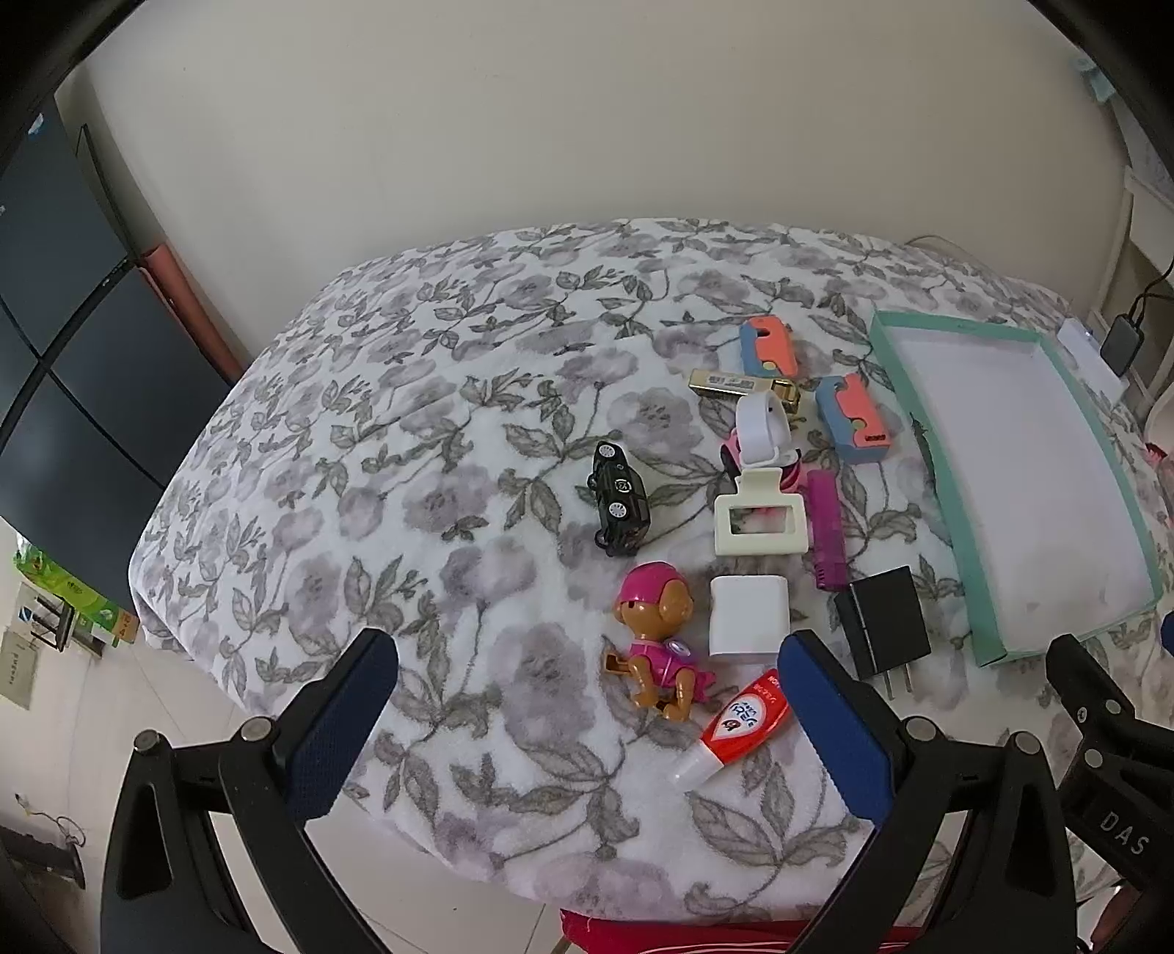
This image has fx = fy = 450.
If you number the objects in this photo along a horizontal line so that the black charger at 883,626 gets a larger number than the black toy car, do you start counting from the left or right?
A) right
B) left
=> B) left
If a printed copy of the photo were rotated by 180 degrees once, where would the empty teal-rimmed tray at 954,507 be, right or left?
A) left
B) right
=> A) left
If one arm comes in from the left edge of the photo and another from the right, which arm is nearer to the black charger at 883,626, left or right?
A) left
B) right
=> B) right
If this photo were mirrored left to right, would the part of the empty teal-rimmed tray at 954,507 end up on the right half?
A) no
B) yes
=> A) no
